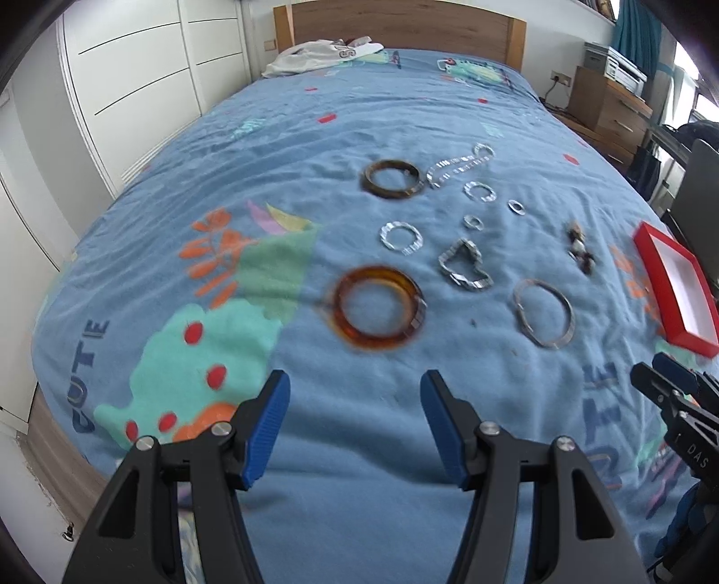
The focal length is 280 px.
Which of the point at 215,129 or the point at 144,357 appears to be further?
the point at 215,129

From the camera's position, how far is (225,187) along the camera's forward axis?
329 millimetres

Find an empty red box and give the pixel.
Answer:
(676,287)

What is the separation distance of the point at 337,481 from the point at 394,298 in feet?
0.49

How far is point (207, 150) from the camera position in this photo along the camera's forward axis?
441mm

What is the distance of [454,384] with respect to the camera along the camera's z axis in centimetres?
18.4

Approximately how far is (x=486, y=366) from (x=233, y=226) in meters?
0.29

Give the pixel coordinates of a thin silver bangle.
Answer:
(544,313)

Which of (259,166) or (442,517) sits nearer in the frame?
(442,517)

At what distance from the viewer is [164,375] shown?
0.20 metres

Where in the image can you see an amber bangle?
(379, 309)

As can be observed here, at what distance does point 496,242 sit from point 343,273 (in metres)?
0.16

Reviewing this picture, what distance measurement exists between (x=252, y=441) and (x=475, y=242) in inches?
10.26

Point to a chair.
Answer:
(701, 189)

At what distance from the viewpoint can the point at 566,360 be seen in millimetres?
182

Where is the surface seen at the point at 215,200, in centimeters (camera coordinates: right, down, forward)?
(-18.9, -13.7, 31.8)

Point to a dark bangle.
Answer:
[393,179]

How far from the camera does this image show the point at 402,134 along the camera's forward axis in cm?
39.4

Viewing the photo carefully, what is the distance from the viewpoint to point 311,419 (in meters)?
0.17

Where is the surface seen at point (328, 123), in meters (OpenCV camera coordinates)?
(-0.050, -0.328, 0.429)

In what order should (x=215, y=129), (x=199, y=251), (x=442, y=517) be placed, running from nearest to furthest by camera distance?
(x=442, y=517) < (x=199, y=251) < (x=215, y=129)

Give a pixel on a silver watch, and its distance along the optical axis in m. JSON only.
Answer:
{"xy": [463, 269], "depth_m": 0.240}

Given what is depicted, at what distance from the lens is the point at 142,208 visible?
359mm
